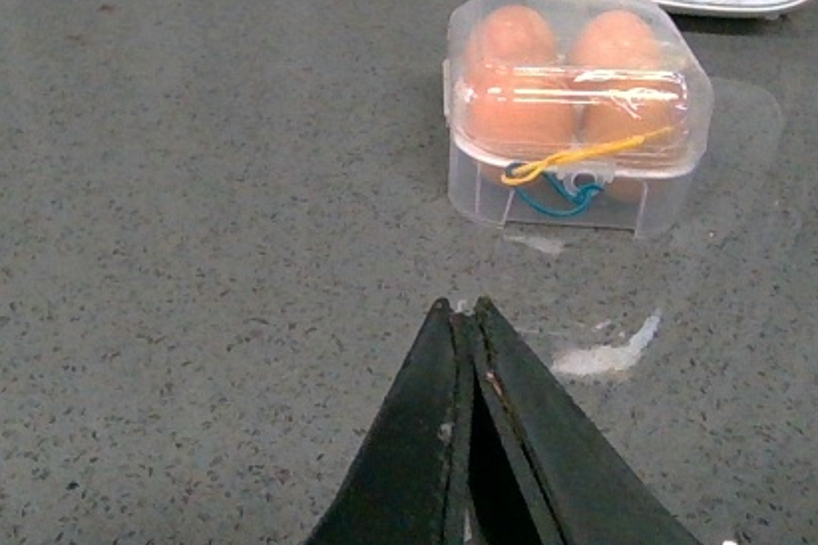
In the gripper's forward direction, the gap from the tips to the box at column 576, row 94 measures 19.1 centimeters.
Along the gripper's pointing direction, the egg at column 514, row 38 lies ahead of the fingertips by 23.1 centimeters.
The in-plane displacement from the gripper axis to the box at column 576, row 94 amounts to 6.5 centimeters right and 5.7 centimeters down.
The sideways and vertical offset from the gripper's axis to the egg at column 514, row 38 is 4.7 centimeters right and 5.1 centimeters down.
